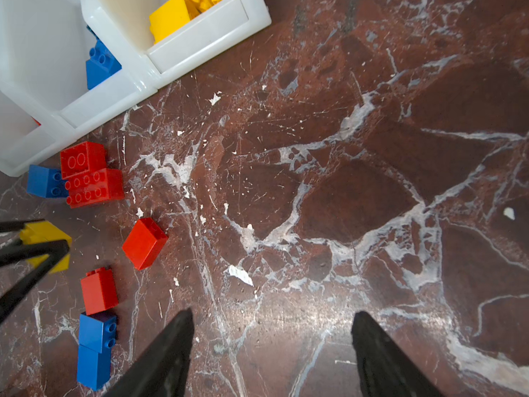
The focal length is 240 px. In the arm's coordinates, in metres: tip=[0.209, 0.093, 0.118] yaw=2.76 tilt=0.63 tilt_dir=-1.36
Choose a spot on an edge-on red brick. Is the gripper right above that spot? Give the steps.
Edge-on red brick: pixel (145, 242)
Going straight down, the gripper lands at: (319, 255)
Error right in the image ~ -0.169 m
Error up in the image ~ 0.003 m
Image right, in the arm's axes = (cos(yaw), sin(yaw)) = (cos(2.76), sin(2.76)) = (-0.928, 0.372)
Image up, in the arm's axes = (-sin(yaw), cos(yaw)) = (-0.372, -0.928)
Move = error right * image right + error up * image up = -0.169 * (-0.928, 0.372) + 0.003 * (-0.372, -0.928) = (0.156, -0.066) m
Goal = tip + move = (0.209, 0.093) + (0.156, -0.066) = (0.365, 0.027) m
Distance to move = sqrt(0.156**2 + (-0.066)**2) = 0.169 m
Lined up (within 0.02 m)? 0.169 >= 0.02, so no
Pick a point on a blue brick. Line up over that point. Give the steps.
Blue brick: pixel (97, 326)
Going straight down, the gripper lands at: (319, 255)
Error right in the image ~ -0.237 m
Error up in the image ~ -0.085 m
Image right, in the arm's axes = (cos(yaw), sin(yaw)) = (cos(2.76), sin(2.76)) = (-0.928, 0.372)
Image up, in the arm's axes = (-sin(yaw), cos(yaw)) = (-0.372, -0.928)
Move = error right * image right + error up * image up = -0.237 * (-0.928, 0.372) + (-0.085) * (-0.372, -0.928) = (0.252, -0.009) m
Goal = tip + move = (0.209, 0.093) + (0.252, -0.009) = (0.461, 0.084) m
Distance to move = sqrt(0.252**2 + (-0.009)**2) = 0.252 m
Lined up to begin with (within 0.02 m)? 0.252 >= 0.02, so no
